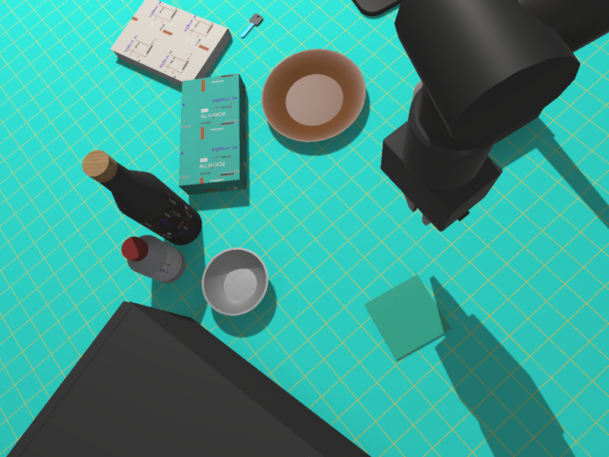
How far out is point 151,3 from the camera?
32.12 inches

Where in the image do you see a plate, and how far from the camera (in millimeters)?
(314,95), 736 millimeters

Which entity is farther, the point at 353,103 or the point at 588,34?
the point at 353,103

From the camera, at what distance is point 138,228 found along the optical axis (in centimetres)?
72.2

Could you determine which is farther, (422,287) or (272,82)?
(272,82)

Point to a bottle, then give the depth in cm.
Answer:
(145, 199), 55.7 cm

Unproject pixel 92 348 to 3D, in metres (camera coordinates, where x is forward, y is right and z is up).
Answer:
(0.496, -0.222, -0.126)

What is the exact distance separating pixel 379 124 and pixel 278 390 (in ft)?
1.33

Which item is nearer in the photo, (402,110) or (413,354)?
(413,354)

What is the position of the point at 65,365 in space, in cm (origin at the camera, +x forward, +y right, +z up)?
(67.8, -34.4, -19.7)

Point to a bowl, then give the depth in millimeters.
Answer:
(234, 281), 671 millimeters

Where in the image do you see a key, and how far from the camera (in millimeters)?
(253, 22), 793 millimeters

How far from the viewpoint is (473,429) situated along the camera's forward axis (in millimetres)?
577

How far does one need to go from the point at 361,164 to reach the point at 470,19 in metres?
0.45

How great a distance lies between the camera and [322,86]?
2.421ft

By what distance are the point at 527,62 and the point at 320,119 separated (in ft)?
1.65

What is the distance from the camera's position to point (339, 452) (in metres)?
0.49

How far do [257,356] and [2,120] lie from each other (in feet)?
2.00

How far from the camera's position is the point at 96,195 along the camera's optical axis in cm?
75.0

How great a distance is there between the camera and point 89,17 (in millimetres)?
856

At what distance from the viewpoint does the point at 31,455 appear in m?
0.47
